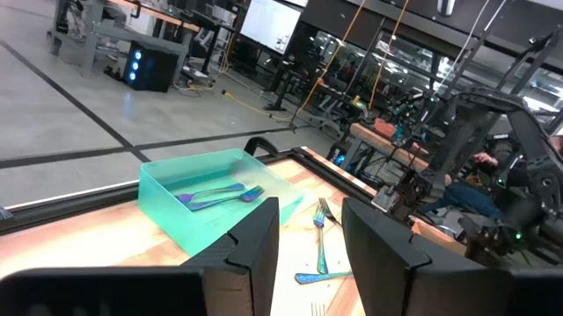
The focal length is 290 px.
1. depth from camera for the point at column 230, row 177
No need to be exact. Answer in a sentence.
The z-distance from the camera to the point at column 230, row 177 is 61 centimeters.
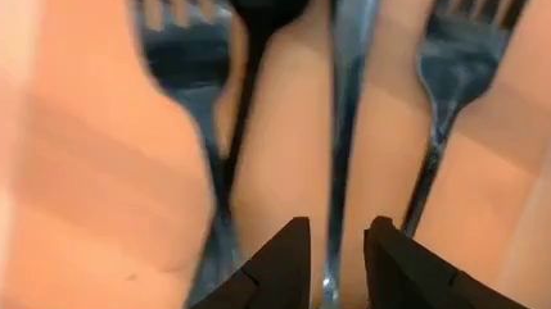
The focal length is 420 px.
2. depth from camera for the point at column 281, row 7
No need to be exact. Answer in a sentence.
The z-distance from the camera to the point at column 281, row 7 is 13 centimeters.
